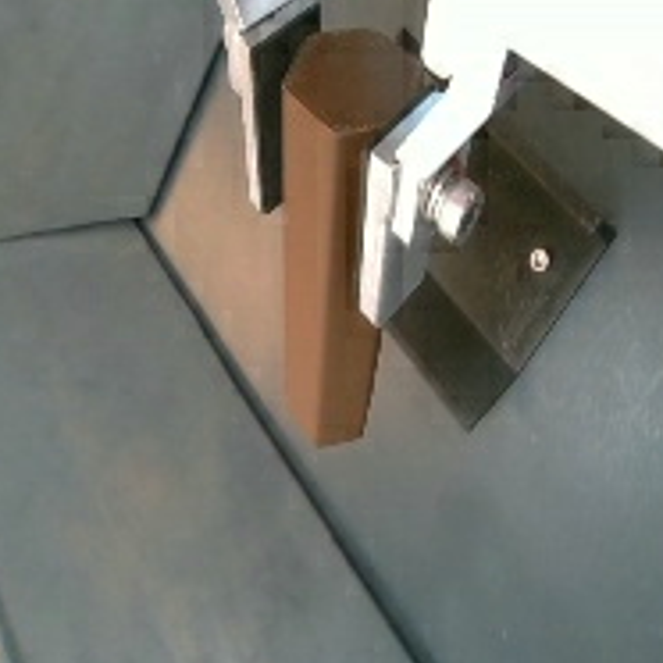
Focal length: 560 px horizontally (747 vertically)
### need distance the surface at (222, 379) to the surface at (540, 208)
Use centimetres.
About 24.4 centimetres.

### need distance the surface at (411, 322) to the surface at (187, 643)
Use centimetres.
About 21.2 centimetres.

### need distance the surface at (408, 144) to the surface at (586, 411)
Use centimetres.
About 24.4 centimetres.

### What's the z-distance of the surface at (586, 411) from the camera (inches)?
Maybe 12.2 inches.

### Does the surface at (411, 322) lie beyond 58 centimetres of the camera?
no

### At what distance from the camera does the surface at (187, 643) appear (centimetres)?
About 35.6 centimetres.

